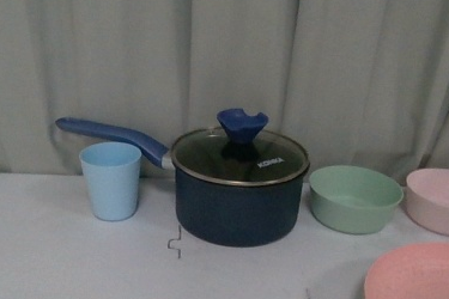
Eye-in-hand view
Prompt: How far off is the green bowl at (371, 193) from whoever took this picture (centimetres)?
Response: 65.7

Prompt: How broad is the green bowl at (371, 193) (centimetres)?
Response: 11.5

